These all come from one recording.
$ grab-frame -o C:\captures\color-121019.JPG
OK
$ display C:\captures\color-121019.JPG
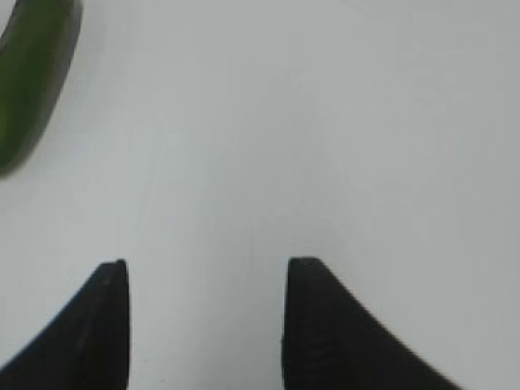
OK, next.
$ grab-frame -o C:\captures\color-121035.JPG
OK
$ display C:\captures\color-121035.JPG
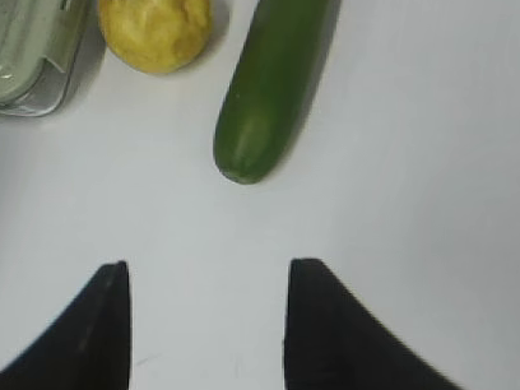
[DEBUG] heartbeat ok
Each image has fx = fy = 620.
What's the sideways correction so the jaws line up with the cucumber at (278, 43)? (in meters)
right 0.044
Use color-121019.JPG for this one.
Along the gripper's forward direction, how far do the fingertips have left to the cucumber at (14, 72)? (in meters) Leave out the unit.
0.290
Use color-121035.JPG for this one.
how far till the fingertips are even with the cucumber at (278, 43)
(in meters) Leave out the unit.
0.236
